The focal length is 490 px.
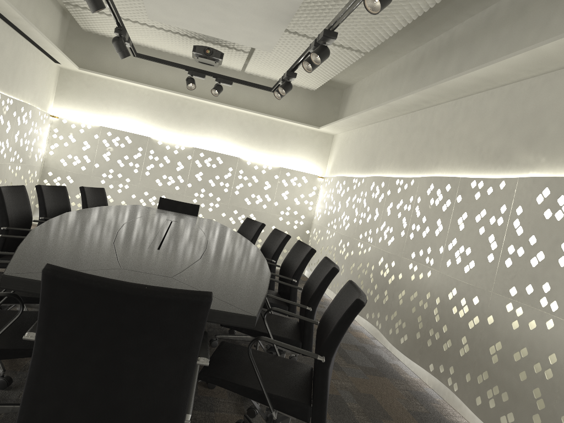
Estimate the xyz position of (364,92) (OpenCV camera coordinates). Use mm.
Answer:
(1006, -1441, 5929)

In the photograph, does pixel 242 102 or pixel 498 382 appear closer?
pixel 498 382

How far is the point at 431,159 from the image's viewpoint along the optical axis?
3887mm

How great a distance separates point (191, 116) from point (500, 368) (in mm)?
5104

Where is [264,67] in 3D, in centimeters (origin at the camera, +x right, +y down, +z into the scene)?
(-22, -174, 590)

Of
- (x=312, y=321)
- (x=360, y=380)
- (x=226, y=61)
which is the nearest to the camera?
(x=312, y=321)

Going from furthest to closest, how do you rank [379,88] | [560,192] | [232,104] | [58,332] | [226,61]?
[232,104], [226,61], [379,88], [560,192], [58,332]

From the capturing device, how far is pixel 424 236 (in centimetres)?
374

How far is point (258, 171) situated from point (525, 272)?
4500mm

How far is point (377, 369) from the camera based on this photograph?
3376 mm

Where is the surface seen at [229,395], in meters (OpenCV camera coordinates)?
(-0.26, 0.92, 2.45)

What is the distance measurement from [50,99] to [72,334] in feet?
18.7

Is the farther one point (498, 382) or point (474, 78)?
point (474, 78)

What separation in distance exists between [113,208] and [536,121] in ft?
9.80

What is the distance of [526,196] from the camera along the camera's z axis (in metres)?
2.59

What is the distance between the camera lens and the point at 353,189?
541 centimetres

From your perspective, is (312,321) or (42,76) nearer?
(312,321)

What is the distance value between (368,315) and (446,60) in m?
2.31

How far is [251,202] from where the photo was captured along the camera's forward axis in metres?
6.62

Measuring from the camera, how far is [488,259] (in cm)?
291

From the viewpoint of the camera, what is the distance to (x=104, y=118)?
636cm

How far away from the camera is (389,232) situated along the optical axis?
13.8 feet

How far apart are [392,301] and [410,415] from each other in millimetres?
1281
